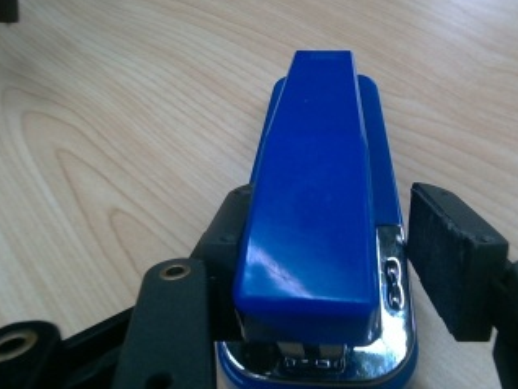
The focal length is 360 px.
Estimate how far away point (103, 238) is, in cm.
13.3
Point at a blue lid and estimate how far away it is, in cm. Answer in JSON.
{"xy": [307, 270], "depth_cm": 5.3}
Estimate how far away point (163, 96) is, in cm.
18.0
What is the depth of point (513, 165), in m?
0.145
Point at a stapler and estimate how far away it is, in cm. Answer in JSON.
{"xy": [289, 288], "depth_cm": 5.1}
